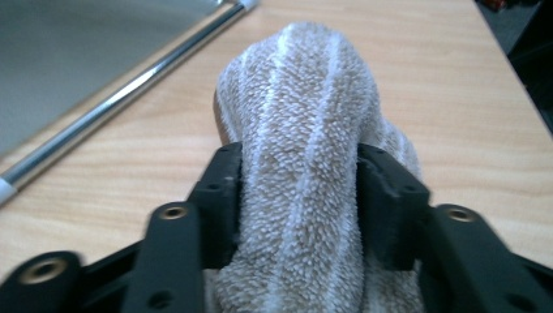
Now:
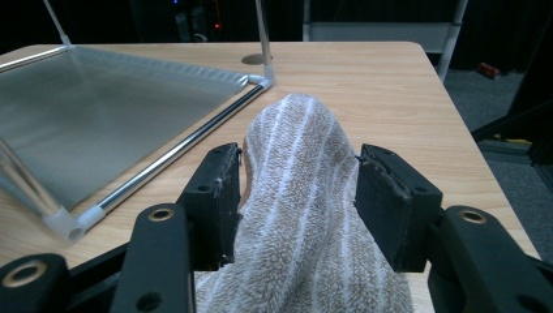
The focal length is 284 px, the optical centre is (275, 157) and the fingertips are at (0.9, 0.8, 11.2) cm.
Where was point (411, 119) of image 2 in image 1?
[442, 60]
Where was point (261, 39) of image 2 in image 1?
out of view
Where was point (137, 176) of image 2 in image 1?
[61, 136]
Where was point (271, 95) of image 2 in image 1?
[257, 21]
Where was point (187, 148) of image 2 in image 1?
[136, 92]
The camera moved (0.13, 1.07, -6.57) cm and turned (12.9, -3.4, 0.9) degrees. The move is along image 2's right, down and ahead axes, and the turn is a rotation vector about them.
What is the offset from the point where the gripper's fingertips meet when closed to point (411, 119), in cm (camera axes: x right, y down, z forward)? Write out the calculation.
In image 1: (442, 60)
Lens distortion: small
With the camera's turn undone = (442, 60) rotated by (-12.9, 3.4, -0.9) degrees = (455, 123)
Disparity in x = 455 - 411 = 44 px
Pixels from centre = 455 - 275 = 180 px
Depth = (focal length * move right - pixels from centre * move ahead) / disparity = (284 * 0.13 - 180 * (-6.57)) / 44 = (36.92 - (-1182.6)) / 44 = 1219.52 / 44 = 27.7 cm
Right of the camera = (x - centre x) * depth / focal length = (411 - 275) * 27.7 / 284 = 13.3 cm
Down from the camera = (y - centre y) * depth / focal length = (119 - 157) * 27.7 / 284 = -3.7 cm
From the fingertips = (right, down, depth) - fingertips = (13.3, -3.7, 27.7) - (0.9, 0.8, 11.2) = (12.4, -4.5, 16.5) cm
Is that point where the fingertips would close? no
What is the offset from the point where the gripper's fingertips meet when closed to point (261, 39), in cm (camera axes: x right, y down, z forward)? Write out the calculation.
In image 1: out of view, so can't triangulate
Depth by eye: about 33.1 cm
Right of the camera = (x - centre x) * depth / focal length = (261 - 275) * 33.1 / 284 = -1.6 cm
Down from the camera = (y - centre y) * depth / focal length = (39 - 157) * 33.1 / 284 = -13.8 cm
From the fingertips = (right, down, depth) - fingertips = (-1.6, -13.8, 33.1) - (0.9, 0.8, 11.2) = (-2.5, -14.6, 21.9) cm
Is that point where the fingertips would close? no
